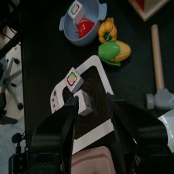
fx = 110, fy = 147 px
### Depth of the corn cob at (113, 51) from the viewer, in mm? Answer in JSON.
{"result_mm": 254}

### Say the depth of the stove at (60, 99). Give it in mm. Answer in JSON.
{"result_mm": 301}

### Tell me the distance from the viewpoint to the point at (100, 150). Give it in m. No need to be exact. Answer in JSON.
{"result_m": 0.25}

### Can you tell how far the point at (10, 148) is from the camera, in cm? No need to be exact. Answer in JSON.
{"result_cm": 52}

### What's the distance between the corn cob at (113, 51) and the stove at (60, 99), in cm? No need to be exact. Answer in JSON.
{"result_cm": 17}

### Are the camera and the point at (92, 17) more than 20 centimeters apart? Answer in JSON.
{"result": true}

